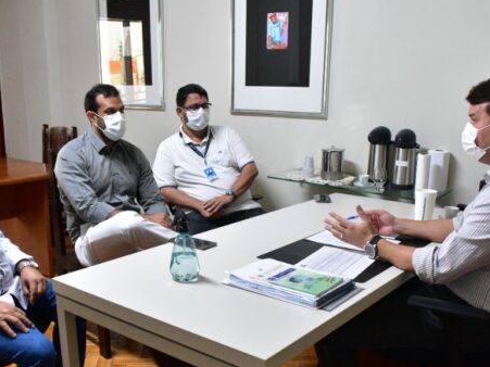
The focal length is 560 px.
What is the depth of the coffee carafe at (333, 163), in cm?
303.3
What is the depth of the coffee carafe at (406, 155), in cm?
274.0
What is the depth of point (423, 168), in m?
2.64
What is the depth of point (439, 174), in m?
2.65
